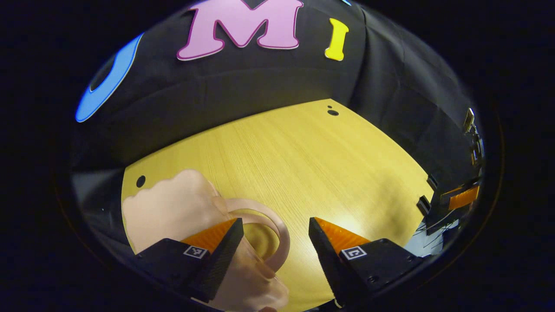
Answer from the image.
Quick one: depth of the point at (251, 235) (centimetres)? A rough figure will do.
24 centimetres
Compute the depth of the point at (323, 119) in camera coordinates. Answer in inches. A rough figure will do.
22 inches
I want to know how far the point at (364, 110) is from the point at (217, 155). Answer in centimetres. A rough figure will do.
90 centimetres
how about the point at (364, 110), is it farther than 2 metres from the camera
no
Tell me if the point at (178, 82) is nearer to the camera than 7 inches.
no
